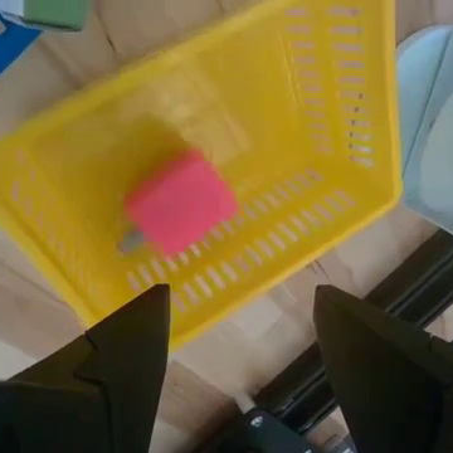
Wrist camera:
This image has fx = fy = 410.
In the camera image, which side of the gripper is the yellow bin seen at 264,126 on: left or right? Format: JSON Answer: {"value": "right"}
Would the gripper miss the red block seen at 178,206 by more than 2 inches if it went straight ahead? Format: JSON Answer: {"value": false}
With respect to the picture, does the yellow bin seen at 264,126 head down or up to reach the red block seen at 178,206? Format: JSON Answer: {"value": "down"}
